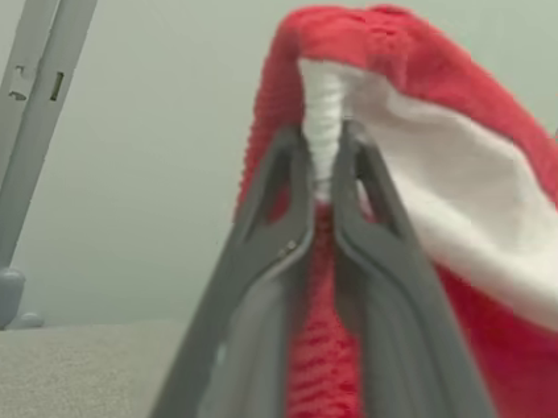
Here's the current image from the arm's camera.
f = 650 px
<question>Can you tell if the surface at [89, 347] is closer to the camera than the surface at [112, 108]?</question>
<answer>yes</answer>
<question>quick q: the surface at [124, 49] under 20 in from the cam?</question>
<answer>no</answer>
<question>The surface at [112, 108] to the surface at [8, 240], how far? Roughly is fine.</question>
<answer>My estimate is 7 in.</answer>
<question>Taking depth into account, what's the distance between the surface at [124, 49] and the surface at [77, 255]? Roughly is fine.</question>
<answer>Best guess: 9 in.</answer>
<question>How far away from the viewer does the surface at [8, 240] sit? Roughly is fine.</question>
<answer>I'd say 26 in.</answer>
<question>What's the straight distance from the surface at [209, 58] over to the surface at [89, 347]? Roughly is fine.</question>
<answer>Around 13 in.</answer>
